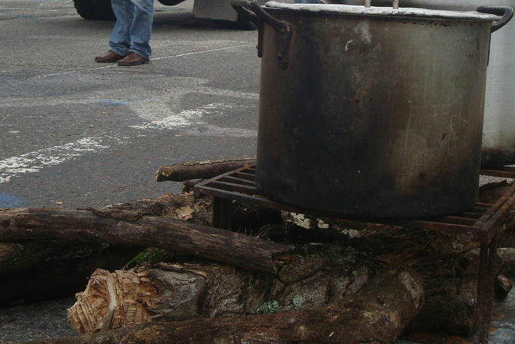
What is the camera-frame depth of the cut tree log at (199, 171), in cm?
301.4
